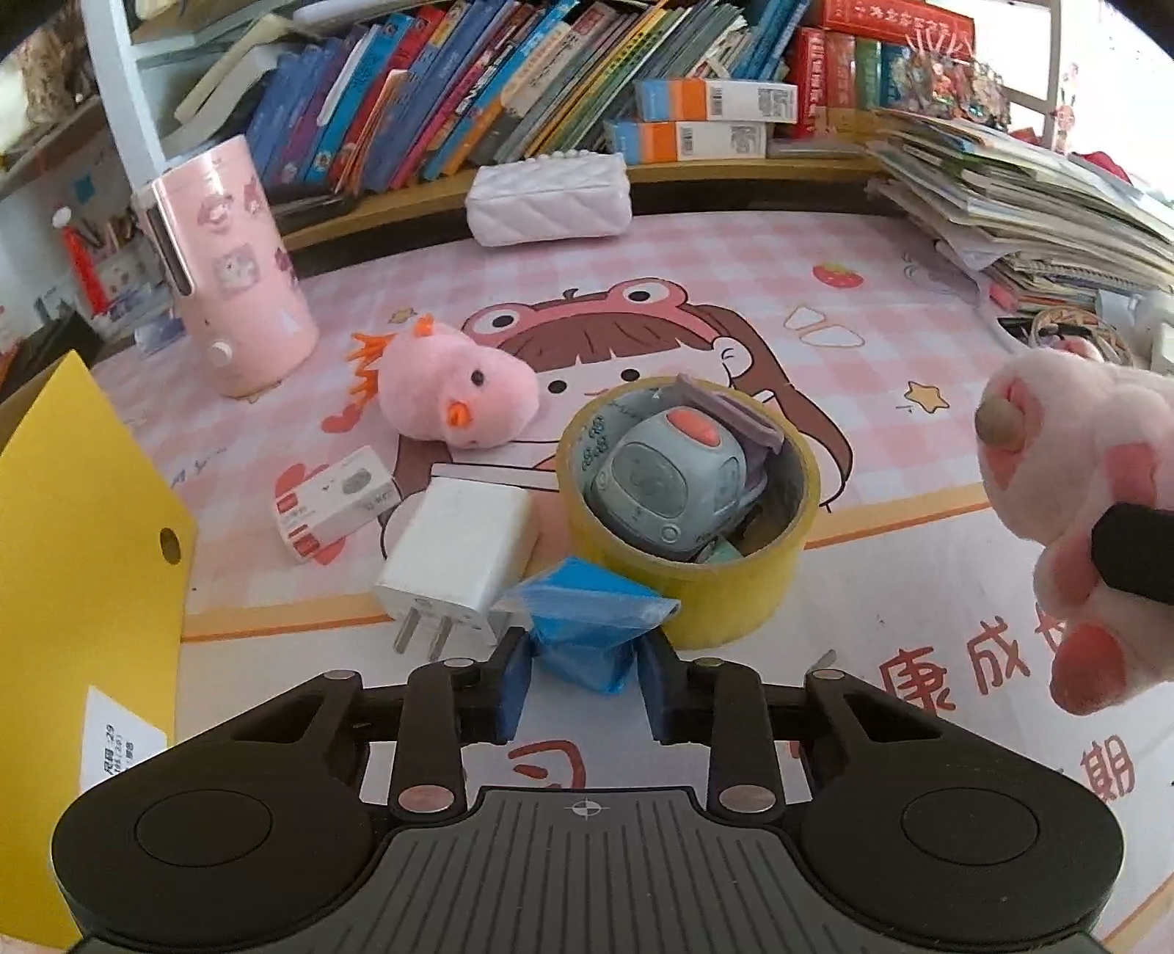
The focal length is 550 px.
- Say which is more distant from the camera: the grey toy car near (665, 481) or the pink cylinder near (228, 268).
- the pink cylinder
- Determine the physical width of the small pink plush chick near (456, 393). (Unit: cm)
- 4.8 centimeters
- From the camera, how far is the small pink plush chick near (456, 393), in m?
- 0.214 meters
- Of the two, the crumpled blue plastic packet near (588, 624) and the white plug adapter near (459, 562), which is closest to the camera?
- the crumpled blue plastic packet
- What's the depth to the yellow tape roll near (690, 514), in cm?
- 14.6 centimeters
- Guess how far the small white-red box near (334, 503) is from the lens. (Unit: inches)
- 8.2 inches
